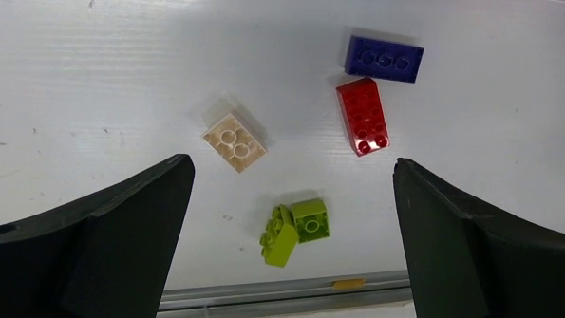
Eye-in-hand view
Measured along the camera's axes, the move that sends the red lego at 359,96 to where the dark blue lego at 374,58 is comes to 1.2 cm to the right, 3.2 cm up and 0.3 cm back.
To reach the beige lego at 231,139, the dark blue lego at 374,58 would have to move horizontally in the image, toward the left.
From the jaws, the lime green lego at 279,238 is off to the left as seen in the photo.
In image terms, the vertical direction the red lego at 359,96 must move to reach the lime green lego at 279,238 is down.
